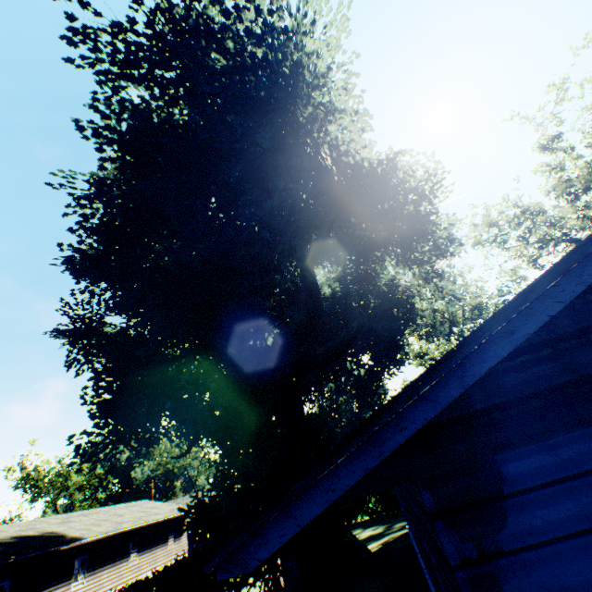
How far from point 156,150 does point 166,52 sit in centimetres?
324

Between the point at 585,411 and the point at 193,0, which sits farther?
the point at 193,0

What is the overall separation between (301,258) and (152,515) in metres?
27.1

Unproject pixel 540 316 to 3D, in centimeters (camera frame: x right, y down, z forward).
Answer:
(151, 13, 182)

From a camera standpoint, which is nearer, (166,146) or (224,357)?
(166,146)

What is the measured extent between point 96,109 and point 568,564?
1680 cm

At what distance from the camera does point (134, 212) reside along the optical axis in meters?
14.6

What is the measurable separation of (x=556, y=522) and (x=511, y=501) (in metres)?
0.23

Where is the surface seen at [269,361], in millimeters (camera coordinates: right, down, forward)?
(-1393, 3446, 15641)

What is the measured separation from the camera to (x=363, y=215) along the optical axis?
1502 centimetres

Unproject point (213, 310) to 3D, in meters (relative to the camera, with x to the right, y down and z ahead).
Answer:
(-4.03, 0.70, 14.41)

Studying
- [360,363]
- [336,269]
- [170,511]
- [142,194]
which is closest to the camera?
[142,194]

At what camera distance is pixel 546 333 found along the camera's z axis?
2238 mm

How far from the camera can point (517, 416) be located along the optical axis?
2.04 meters

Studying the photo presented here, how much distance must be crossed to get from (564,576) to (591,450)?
726 mm

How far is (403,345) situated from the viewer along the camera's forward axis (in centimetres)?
2309

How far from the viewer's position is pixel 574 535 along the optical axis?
67.5 inches

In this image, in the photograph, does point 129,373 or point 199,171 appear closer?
point 199,171

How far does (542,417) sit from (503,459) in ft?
1.30

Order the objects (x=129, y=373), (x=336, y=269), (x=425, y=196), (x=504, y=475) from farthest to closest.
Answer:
(x=336, y=269), (x=425, y=196), (x=129, y=373), (x=504, y=475)

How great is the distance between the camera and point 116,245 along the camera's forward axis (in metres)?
18.8

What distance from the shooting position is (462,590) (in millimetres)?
1720

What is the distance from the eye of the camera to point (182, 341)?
15.2m
